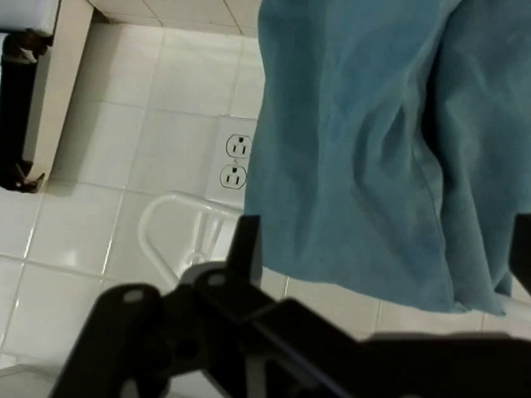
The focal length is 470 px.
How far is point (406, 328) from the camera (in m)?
0.52
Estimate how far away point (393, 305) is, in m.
0.53
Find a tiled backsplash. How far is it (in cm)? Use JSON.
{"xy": [9, 257], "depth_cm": 60.2}
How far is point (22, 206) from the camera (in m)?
0.61
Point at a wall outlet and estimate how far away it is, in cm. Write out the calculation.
Pixel: (235, 130)
Opposite edges: (223, 202), (239, 118)
Size in the image = sqrt((239 - 223)^2 + (202 - 118)^2) = 86 px
True size: about 10.8 cm
Distance from the camera = focal length * true size / size in the image = 470 * 10.8 / 86 = 59.0 cm
